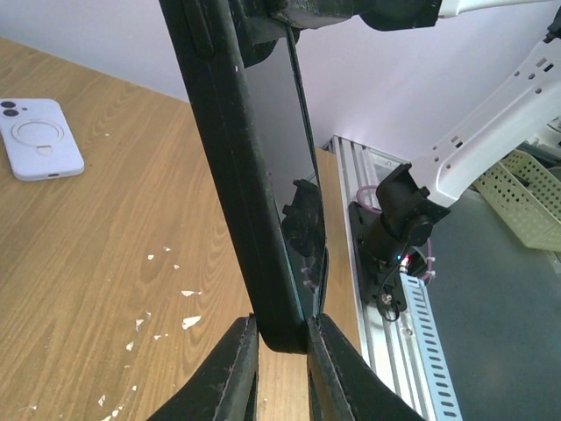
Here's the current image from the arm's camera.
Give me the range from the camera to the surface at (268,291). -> Roughly 3.3 inches from the viewpoint.
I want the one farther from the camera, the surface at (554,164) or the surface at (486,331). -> I think the surface at (554,164).
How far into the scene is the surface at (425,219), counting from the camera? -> About 17.1 inches.
